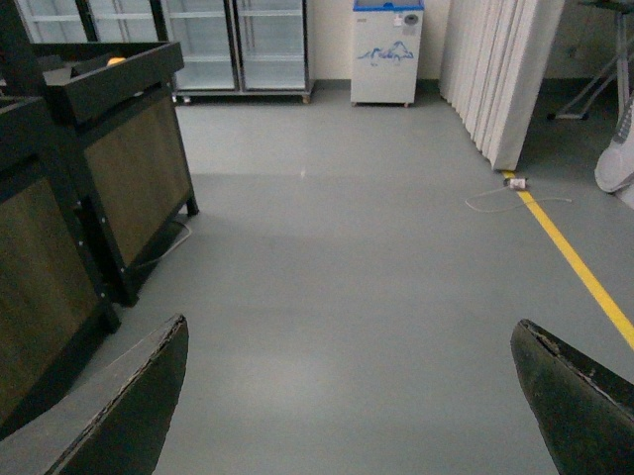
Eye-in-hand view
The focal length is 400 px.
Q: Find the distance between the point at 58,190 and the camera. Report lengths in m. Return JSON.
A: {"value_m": 0.991}
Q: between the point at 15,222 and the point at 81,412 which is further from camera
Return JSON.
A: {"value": "point at 15,222"}
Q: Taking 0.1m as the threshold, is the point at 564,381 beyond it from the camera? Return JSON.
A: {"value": false}
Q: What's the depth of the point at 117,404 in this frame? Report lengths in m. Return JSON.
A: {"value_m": 0.069}
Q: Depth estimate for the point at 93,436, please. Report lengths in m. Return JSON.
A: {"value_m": 0.064}
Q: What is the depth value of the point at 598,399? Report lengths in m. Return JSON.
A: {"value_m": 0.073}
